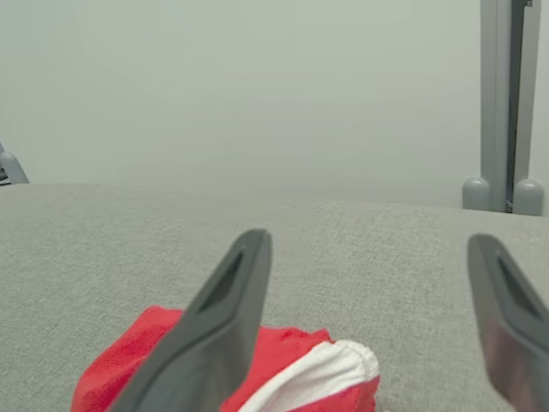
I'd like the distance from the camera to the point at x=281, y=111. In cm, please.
76.2
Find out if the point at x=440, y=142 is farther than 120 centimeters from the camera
No
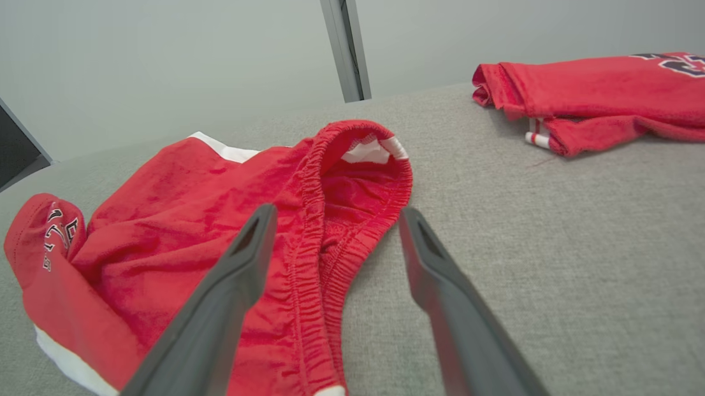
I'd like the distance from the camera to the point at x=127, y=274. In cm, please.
18.6
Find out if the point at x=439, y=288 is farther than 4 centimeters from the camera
Yes
